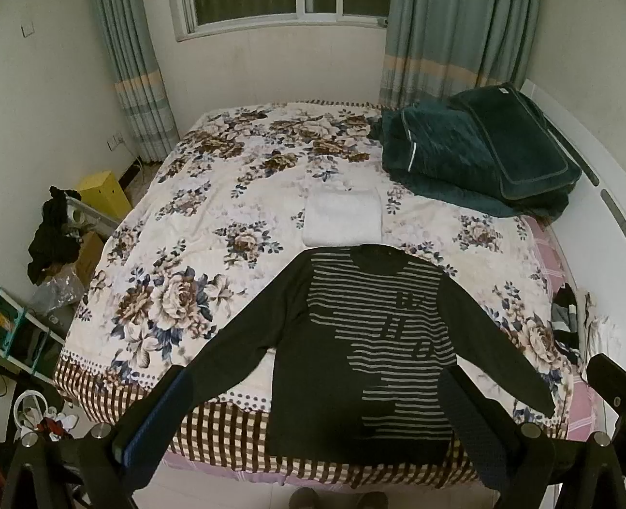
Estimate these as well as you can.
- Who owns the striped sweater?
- Can't tell from the photo
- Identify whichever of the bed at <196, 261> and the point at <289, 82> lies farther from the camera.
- The point at <289, 82>.
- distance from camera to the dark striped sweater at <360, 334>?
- Roughly 25.7 in.
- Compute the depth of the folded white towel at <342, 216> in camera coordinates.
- Roughly 36.1 in.
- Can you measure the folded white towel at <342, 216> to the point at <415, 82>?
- Roughly 42.7 in.
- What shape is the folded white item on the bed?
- Roughly rectangular
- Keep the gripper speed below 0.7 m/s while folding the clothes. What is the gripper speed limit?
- 0.7 m/s
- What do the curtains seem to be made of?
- They seem to be made of fabric.
